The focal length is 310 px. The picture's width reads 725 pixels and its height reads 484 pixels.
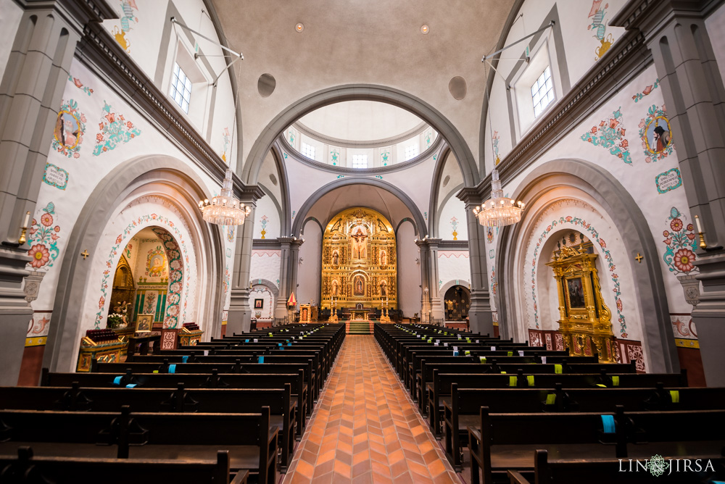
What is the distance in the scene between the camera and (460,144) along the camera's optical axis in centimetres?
1084

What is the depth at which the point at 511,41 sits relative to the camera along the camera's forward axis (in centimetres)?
883

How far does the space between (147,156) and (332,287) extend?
1875 centimetres

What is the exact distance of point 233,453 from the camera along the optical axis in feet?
7.11

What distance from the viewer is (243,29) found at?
9.10 m

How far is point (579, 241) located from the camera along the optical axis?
263 inches

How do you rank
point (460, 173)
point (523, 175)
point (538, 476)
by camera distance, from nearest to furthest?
point (538, 476) < point (523, 175) < point (460, 173)

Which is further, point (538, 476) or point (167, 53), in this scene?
point (167, 53)

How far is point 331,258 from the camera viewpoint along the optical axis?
24.4 metres

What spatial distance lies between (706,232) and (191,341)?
31.4 feet

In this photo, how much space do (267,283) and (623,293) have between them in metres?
17.3

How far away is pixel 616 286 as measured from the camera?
5.62 metres

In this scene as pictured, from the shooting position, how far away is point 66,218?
4.41 m

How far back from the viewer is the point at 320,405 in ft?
15.5

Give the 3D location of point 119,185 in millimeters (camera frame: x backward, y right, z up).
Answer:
(-5281, -4156, 963)

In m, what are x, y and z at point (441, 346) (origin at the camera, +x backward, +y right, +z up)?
(-5.87, 1.50, -1.99)

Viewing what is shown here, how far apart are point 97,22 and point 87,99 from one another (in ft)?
3.60

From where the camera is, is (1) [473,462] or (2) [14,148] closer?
(1) [473,462]

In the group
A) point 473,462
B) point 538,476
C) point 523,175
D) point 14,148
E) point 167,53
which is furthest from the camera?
point 523,175

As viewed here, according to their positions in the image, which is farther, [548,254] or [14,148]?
[548,254]

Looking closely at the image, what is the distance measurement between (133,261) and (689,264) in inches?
544

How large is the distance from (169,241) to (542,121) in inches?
372

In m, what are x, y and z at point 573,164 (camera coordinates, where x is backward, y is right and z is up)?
(-5.99, 4.10, 1.52)
